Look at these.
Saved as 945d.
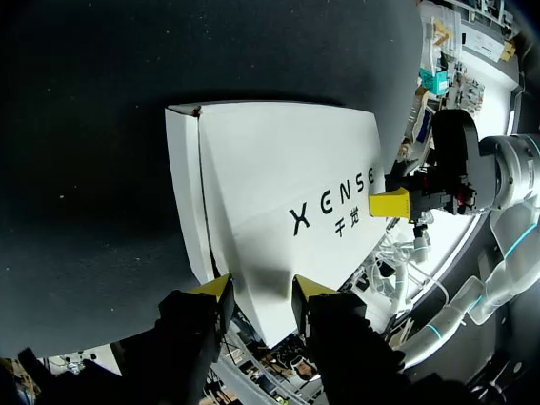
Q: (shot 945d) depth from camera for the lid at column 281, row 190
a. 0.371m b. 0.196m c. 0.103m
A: c
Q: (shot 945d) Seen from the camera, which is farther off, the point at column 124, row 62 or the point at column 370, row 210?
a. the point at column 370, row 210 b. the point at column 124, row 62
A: a
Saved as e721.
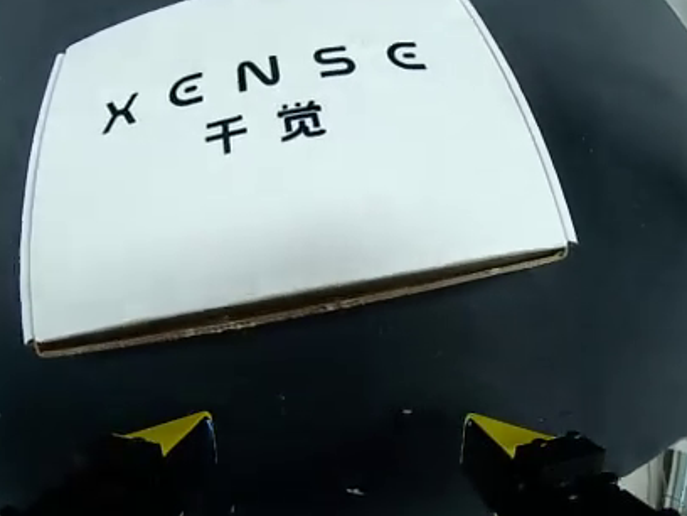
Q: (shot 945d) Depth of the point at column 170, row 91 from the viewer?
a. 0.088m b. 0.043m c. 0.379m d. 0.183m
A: a
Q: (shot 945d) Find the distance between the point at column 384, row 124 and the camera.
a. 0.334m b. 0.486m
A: a
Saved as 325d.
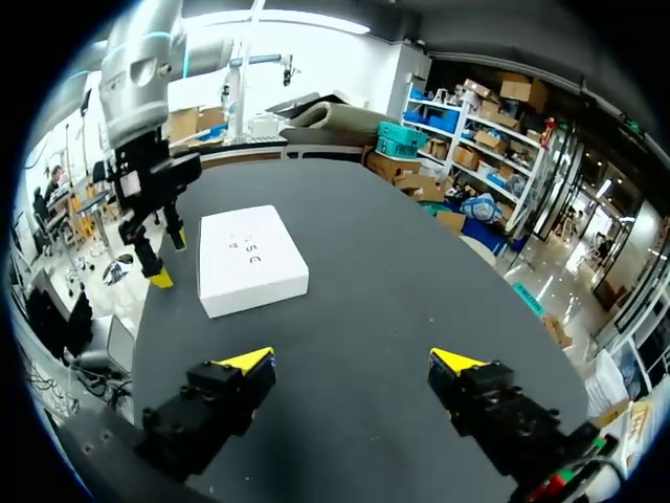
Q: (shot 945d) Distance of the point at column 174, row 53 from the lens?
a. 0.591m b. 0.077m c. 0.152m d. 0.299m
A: b
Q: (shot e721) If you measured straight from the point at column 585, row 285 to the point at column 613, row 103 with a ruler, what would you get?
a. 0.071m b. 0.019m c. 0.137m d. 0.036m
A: c
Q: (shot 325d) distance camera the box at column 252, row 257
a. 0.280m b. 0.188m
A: a
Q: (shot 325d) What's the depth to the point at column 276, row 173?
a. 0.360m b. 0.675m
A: b
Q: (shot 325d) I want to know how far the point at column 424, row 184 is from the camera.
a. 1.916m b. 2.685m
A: a
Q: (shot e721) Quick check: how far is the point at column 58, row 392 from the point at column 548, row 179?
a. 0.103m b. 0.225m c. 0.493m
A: b
